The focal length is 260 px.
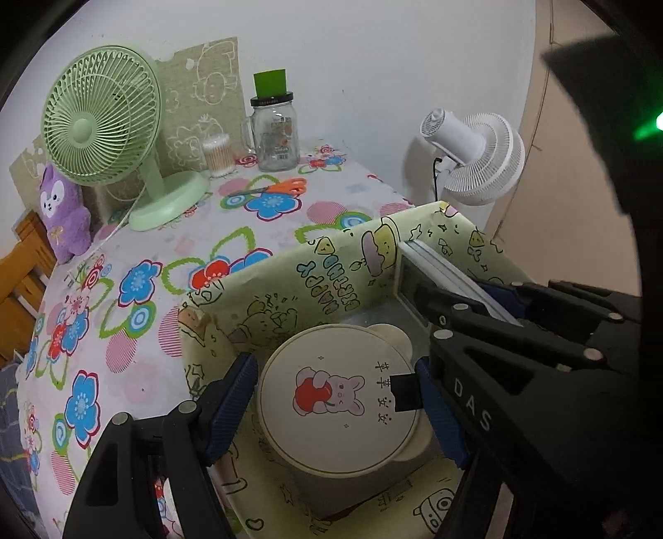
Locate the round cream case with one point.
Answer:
(338, 400)

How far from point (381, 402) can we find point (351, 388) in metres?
0.01

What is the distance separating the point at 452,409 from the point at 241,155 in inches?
22.36

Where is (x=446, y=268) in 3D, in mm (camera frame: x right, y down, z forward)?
(67, -12, 142)

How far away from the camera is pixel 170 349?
0.20m

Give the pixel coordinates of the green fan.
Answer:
[104, 125]

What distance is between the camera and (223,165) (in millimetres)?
411

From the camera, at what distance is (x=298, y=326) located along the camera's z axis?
0.18 m

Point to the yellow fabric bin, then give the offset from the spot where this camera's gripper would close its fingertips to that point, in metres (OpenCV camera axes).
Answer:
[290,290], offset (-0.026, -0.034, 0.020)

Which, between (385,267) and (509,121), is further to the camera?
(509,121)

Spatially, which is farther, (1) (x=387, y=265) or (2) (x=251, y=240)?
(2) (x=251, y=240)

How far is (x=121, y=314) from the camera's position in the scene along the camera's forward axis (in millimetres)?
229

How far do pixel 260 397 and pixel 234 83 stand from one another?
54.4 cm

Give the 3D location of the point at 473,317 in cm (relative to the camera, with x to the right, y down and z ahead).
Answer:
(5.4, 1.1, 8.9)

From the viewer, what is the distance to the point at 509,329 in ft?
0.24

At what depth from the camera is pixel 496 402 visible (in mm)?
45

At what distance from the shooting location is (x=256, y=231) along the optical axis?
1.005 ft

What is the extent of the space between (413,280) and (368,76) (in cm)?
57.0

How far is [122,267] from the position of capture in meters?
0.28

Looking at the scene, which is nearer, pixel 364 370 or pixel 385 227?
pixel 364 370
